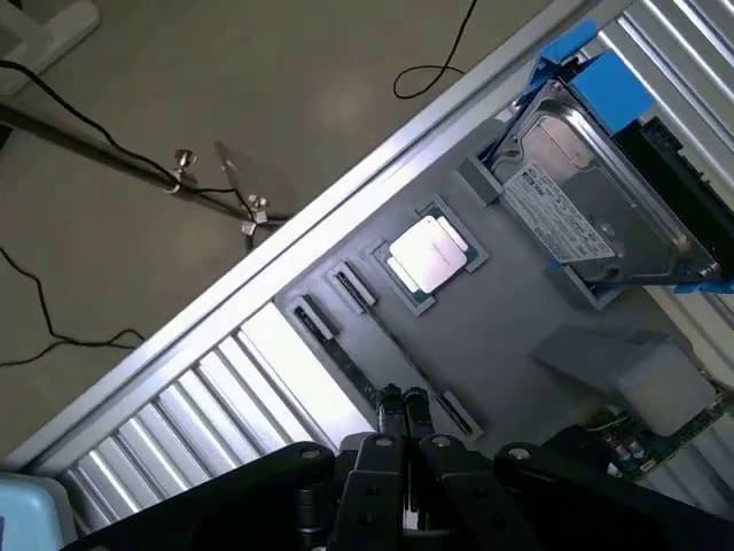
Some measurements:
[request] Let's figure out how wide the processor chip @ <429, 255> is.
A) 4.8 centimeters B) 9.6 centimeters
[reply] A
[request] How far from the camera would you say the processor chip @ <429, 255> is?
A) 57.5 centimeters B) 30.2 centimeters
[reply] B
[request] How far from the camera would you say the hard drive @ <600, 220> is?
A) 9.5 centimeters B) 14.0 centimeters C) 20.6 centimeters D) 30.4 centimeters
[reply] C
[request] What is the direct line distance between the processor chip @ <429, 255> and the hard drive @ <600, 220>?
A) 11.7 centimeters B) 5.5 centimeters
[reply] A
